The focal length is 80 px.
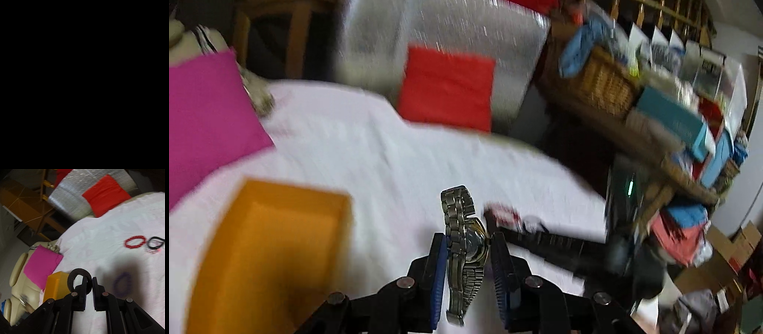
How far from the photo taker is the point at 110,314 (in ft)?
0.144

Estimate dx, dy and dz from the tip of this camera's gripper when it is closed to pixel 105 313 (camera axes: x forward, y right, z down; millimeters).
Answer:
(12, 41, 101)

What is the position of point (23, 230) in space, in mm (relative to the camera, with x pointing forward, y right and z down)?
(3656, -3571, -1374)

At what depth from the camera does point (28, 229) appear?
3802mm

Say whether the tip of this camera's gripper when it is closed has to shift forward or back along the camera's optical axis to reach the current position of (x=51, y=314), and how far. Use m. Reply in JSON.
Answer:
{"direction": "back", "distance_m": 0.076}

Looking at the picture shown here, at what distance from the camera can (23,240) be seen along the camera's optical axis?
3575mm

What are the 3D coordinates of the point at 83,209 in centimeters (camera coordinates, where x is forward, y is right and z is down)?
(91.2, 0.0, -54.4)

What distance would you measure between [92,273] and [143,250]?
0.181m

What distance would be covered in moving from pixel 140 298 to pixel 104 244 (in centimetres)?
23.4

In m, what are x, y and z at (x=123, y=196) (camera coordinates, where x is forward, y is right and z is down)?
(0.482, 0.333, -0.482)

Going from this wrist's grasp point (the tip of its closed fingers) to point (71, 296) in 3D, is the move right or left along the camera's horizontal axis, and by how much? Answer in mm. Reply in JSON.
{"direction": "left", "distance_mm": 22}

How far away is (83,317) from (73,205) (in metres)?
1.074

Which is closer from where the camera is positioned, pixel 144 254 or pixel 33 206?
pixel 144 254

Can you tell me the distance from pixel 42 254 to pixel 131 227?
2.390 feet

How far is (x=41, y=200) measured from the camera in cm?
88.7

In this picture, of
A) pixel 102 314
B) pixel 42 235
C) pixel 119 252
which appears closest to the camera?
pixel 102 314

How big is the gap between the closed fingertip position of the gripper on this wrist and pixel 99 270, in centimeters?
12.3

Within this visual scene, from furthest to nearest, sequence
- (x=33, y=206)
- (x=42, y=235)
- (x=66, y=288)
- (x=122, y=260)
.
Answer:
(x=42, y=235), (x=33, y=206), (x=66, y=288), (x=122, y=260)

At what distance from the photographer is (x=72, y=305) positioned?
0.062 meters

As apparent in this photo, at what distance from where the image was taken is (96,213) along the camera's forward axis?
2.216ft

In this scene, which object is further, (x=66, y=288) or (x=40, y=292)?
(x=40, y=292)

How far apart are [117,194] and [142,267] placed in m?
0.669

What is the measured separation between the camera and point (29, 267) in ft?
2.119

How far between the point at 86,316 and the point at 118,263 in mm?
182

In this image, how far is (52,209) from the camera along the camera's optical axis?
3.109ft

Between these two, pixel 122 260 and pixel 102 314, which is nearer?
pixel 102 314

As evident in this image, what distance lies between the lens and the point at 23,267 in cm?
79.6
